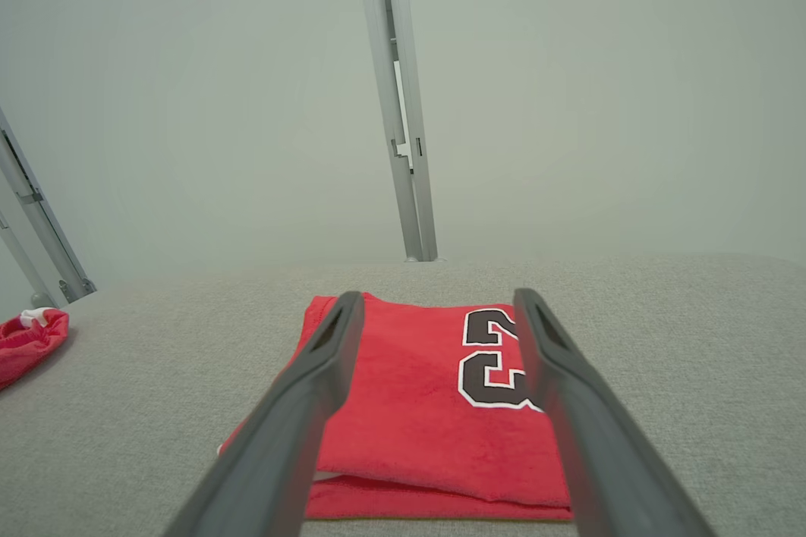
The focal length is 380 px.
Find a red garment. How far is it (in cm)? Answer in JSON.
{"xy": [440, 444], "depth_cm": 22.5}
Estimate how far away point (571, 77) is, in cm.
65.4
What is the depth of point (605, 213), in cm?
75.1
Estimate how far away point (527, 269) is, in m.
0.47
